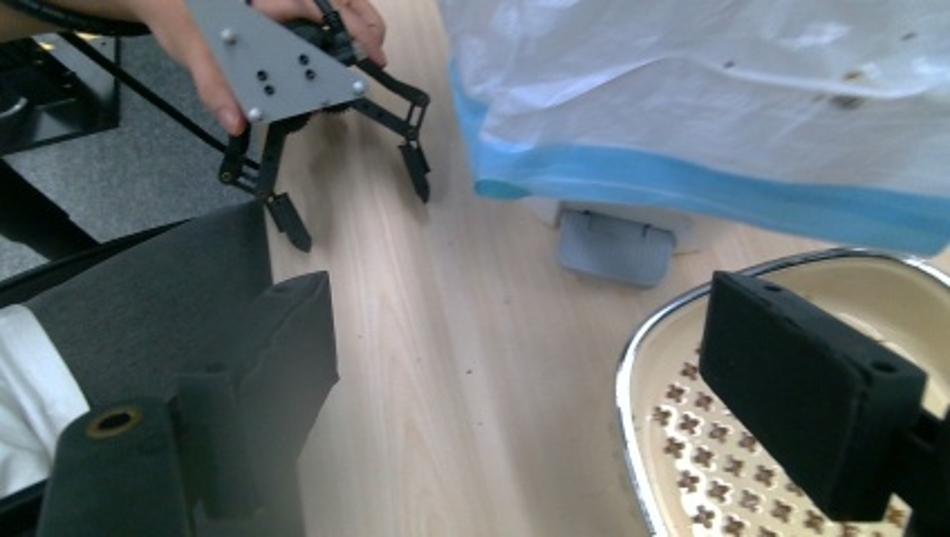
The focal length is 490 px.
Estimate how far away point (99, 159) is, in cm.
116.8
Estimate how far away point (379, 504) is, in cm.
28.4
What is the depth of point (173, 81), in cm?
124.1
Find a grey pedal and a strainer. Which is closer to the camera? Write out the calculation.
Grey pedal: at (612, 249), depth ≈ 29.7 cm
Strainer: at (713, 488), depth ≈ 18.4 cm
Depths: 18.4 < 29.7
Closer to the camera: strainer
